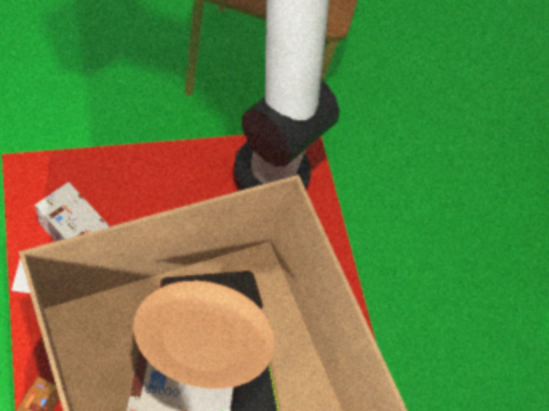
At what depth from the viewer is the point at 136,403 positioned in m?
1.004

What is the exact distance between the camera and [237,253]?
45.78 inches

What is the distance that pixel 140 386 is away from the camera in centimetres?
101.6

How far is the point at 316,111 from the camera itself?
3.461 feet

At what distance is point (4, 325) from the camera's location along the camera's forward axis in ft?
5.896

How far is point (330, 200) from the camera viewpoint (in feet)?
4.094

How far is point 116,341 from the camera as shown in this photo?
105.5 centimetres

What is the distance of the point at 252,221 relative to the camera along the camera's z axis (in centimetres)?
107.2

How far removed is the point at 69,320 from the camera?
1.056 metres
